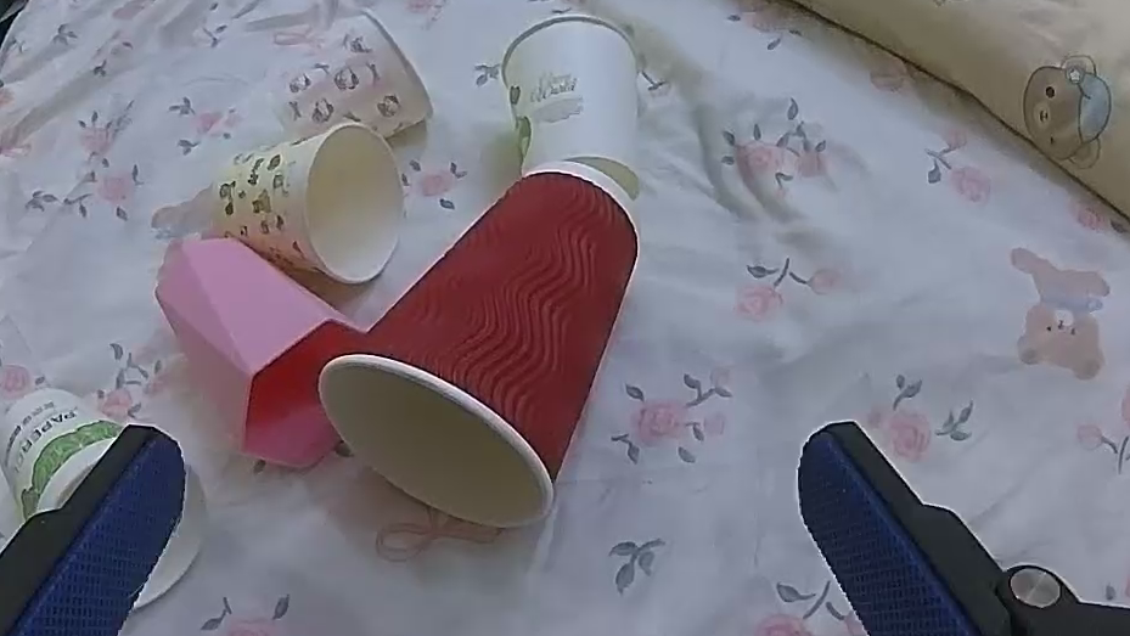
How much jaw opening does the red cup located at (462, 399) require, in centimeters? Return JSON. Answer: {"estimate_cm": 7.2}
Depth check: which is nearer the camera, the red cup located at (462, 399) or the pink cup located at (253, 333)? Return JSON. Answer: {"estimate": "red cup"}
